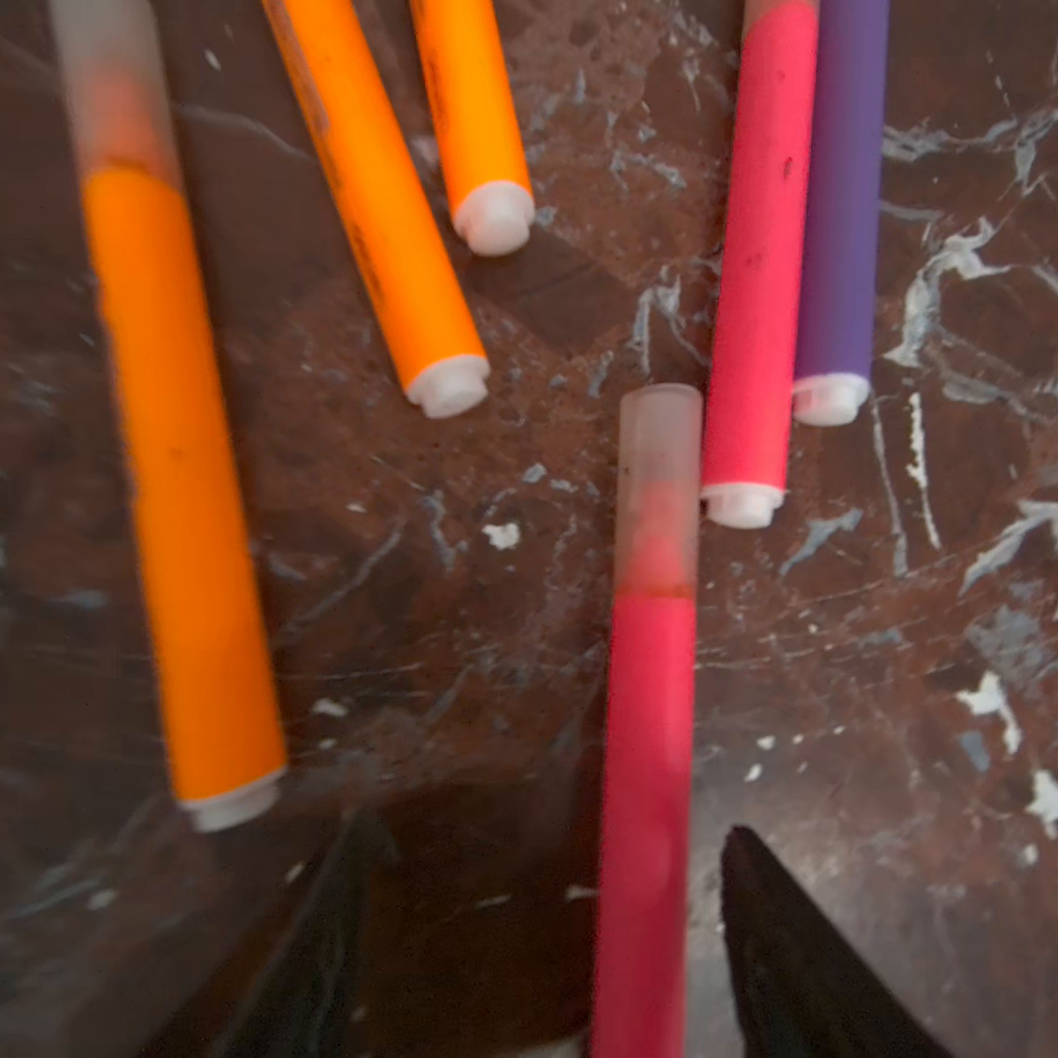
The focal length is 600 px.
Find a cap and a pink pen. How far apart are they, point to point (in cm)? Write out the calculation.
Cap: pixel (495, 214), depth: about 10.7 cm
Pink pen: pixel (653, 629), depth: about 10.2 cm
Difference in the image plane: about 7.4 cm
Depth difference = 10.7 - 10.2 = 0.5 cm
Distance = sqrt(difference in the image plane^2 + depth difference^2) = sqrt(7.4^2 + 0.5^2) = 7.4 cm
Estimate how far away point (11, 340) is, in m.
0.10
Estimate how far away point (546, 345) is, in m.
0.12
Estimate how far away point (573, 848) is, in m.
0.11
